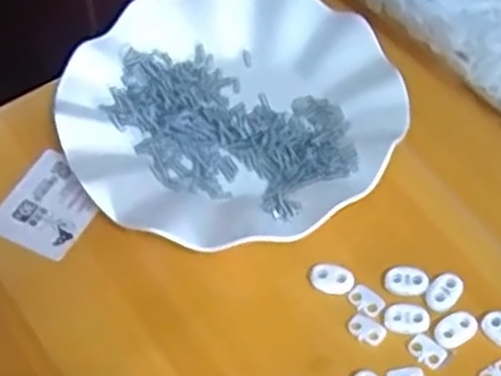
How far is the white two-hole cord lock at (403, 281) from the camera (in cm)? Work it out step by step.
Edges: (383, 280), (429, 280)
True span ≈ 2.4 cm
Span in pixels = 429 - 383 = 46 px
Focal length ≈ 790 px
Depth = focal length * true span / span in pixels = 790 * 2.4 / 46 = 41.2 cm
